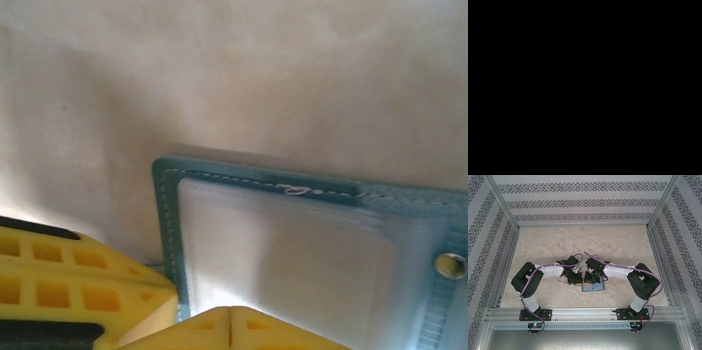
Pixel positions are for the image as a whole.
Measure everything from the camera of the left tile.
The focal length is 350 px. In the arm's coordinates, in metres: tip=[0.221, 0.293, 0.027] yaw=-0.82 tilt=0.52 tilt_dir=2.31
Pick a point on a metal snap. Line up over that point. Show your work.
Metal snap: pixel (453, 263)
Going straight down, the gripper lands at: (249, 299)
Error right in the image ≈ 0.045 m
Error up in the image ≈ 0.026 m
Image right, in the arm's axes = (cos(yaw), sin(yaw)) = (cos(-0.82), sin(-0.82)) = (0.682, -0.731)
Image up, in the arm's axes = (-sin(yaw), cos(yaw)) = (0.731, 0.682)
Move = error right · image right + error up · image up = 0.045 · (0.682, -0.731) + 0.026 · (0.731, 0.682) = (0.050, -0.015) m
New position = tip + move = (0.221, 0.293) + (0.050, -0.015) = (0.271, 0.278) m
Distance to move = √(0.050² + (-0.015)²) = 0.052 m
Lined up before moving (within 0.02 m)? 0.052 ≥ 0.02, so no
